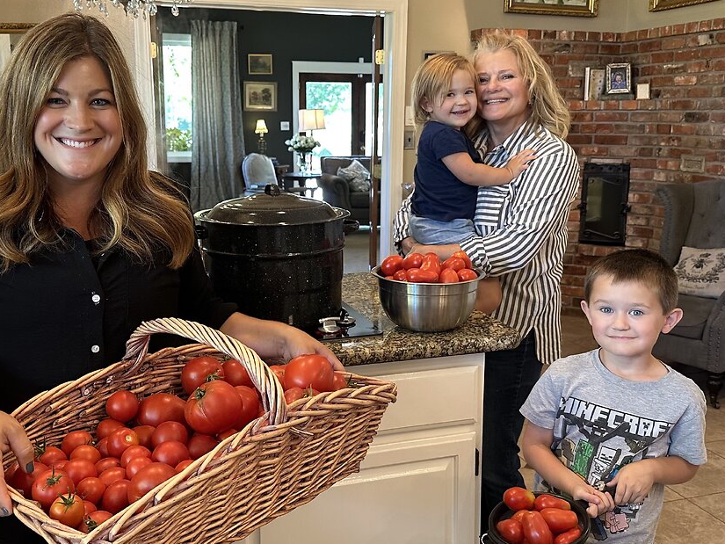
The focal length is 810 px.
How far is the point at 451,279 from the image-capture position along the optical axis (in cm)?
188

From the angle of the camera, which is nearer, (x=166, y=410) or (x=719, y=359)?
(x=166, y=410)

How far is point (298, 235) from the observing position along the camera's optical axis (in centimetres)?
181

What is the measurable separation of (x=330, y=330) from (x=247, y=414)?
70 centimetres

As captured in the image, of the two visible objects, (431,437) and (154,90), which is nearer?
(431,437)

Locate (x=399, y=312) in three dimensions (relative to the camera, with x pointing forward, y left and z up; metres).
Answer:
(1.92, -0.09, -0.10)

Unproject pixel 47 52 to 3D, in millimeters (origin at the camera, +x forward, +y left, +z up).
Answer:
(1243, 494, 344)

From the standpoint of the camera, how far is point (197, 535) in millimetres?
1039

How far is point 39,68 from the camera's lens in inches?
49.0

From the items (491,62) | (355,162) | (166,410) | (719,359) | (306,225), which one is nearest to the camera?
(166,410)

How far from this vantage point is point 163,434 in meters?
1.19

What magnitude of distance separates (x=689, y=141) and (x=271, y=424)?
4.91m

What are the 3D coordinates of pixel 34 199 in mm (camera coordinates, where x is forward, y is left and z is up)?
(1295, 534, 119)

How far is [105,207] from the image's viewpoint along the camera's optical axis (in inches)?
54.2

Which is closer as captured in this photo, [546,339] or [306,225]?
[306,225]

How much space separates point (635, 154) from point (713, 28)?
0.96 m

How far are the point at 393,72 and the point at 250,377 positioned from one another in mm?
4274

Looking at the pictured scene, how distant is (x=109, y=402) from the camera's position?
1.28m

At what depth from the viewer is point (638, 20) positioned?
5.74 metres

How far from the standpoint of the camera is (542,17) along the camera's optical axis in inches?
220

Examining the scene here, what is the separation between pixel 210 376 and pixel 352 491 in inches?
28.2

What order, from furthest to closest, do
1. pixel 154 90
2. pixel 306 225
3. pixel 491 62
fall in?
pixel 154 90 → pixel 491 62 → pixel 306 225

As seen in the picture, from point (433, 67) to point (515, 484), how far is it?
119cm
